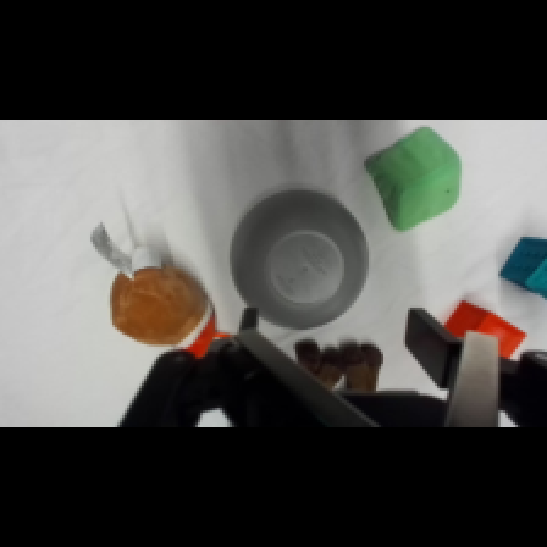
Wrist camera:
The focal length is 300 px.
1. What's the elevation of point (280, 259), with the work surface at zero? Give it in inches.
2.6 inches
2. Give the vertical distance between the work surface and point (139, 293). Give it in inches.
3.2 inches
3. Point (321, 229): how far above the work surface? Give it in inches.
2.2 inches
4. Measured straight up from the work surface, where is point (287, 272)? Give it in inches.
2.6 inches
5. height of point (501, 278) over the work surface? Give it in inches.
0.0 inches
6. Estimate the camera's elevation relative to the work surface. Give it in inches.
15.0 inches
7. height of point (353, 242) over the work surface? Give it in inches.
1.8 inches
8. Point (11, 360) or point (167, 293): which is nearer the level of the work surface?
point (11, 360)
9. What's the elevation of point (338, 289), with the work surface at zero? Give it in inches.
2.2 inches
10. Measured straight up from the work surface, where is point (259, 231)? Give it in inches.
2.0 inches
